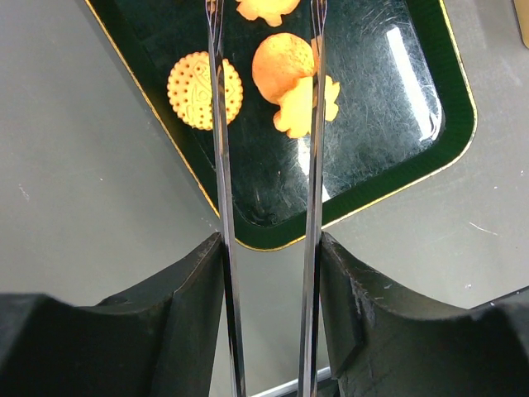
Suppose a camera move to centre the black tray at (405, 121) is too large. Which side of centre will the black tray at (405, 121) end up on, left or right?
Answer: left
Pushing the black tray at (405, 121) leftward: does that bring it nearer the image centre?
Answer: yes
